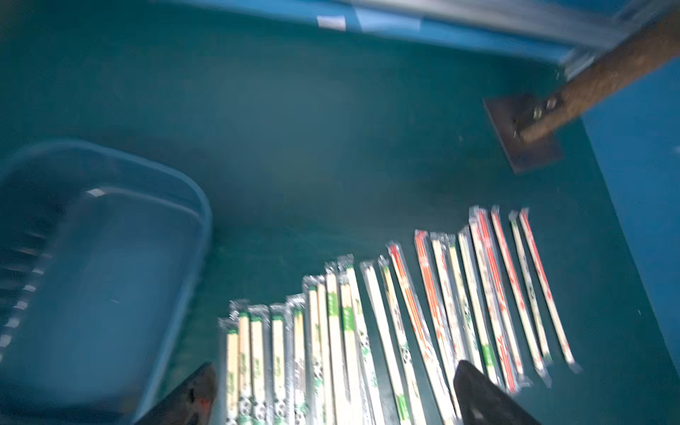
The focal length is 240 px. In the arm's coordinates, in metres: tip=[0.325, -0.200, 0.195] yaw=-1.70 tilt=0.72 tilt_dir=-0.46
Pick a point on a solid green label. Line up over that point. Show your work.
Solid green label: pixel (402, 408)
Spot straight below the gripper: (291, 300)
Offset right in the image ≈ 0.133 m
Offset up in the image ≈ -0.118 m
Image right, in the arm's axes = (cos(yaw), sin(yaw)) = (cos(-1.70), sin(-1.70)) = (-0.129, -0.992)
Image up, in the arm's axes = (-sin(yaw), cos(yaw)) = (0.992, -0.129)
Move = offset right × image right + offset up × image up = 0.133 × (-0.129, -0.992) + (-0.118) × (0.992, -0.129) = (-0.134, -0.117) m
Goal = tip + move = (0.325, -0.200) + (-0.134, -0.117) = (0.191, -0.317) m
Distance to move = √((-0.134)² + (-0.117)²) = 0.178 m
Already lined up (within 0.02 m)? 0.178 ≥ 0.02, so no
